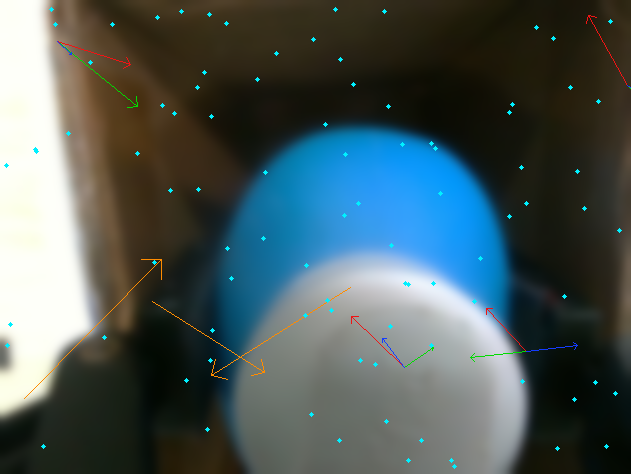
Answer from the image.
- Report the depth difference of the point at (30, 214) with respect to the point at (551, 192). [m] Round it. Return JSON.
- {"result_m": 0.16}
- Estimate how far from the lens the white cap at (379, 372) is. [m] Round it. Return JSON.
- {"result_m": 0.06}
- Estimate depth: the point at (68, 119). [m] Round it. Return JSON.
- {"result_m": 0.07}
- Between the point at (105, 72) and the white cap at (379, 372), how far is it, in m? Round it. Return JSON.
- {"result_m": 0.07}
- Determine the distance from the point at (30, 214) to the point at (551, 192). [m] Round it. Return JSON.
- {"result_m": 0.28}
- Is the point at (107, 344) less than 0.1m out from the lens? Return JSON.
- {"result": true}
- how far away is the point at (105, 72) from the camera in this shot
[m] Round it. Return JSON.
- {"result_m": 0.08}
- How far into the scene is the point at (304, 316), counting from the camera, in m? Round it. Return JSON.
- {"result_m": 0.06}
